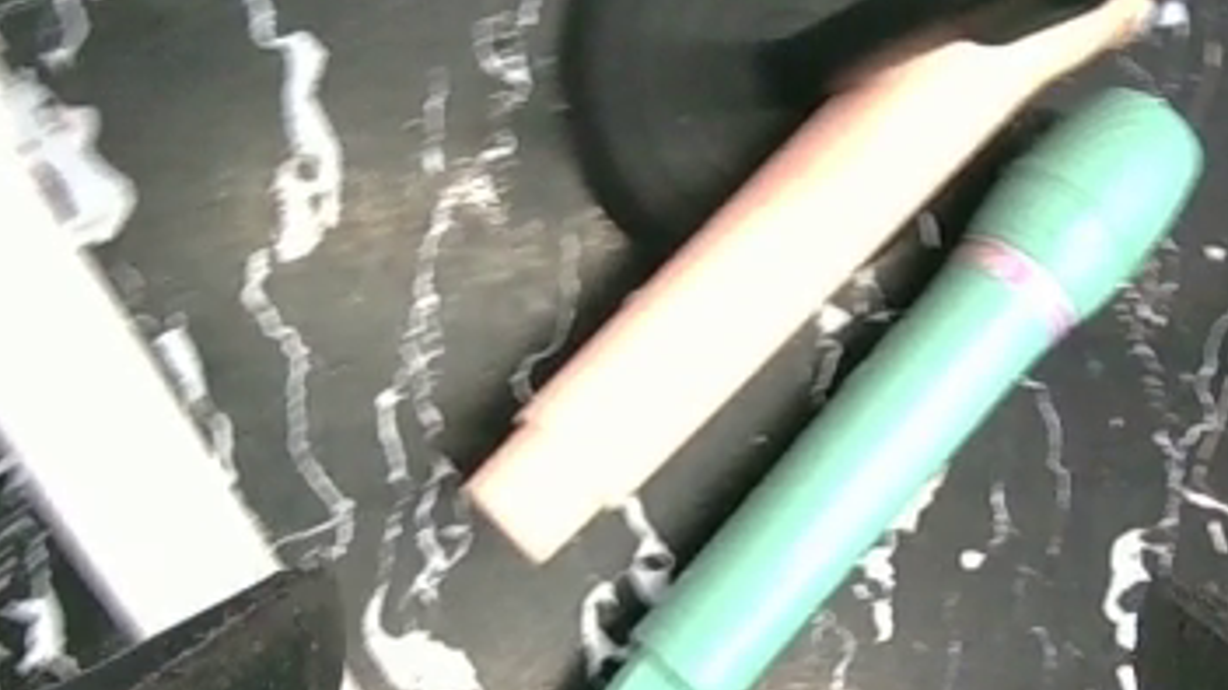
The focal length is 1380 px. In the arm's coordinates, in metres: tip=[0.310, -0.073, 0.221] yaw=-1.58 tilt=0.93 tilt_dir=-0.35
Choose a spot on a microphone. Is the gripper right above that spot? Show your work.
Microphone: pixel (1096, 194)
Spot straight below the gripper: (406, 498)
Gap right in the image ≈ 0.170 m
Gap up in the image ≈ 0.080 m
Image right, in the arm's axes = (cos(yaw), sin(yaw)) = (cos(-1.58), sin(-1.58)) = (-0.009, -1.000)
Image up, in the arm's axes = (-sin(yaw), cos(yaw)) = (1.000, -0.009)
Move = gap right × image right + gap up × image up = 0.170 × (-0.009, -1.000) + 0.080 × (1.000, -0.009) = (0.078, -0.171) m
New position = tip + move = (0.310, -0.073) + (0.078, -0.171) = (0.388, -0.244) m
Length of the move = √(0.078² + (-0.171)²) = 0.188 m
Lined up (within 0.02 m)? 0.188 ≥ 0.02, so no
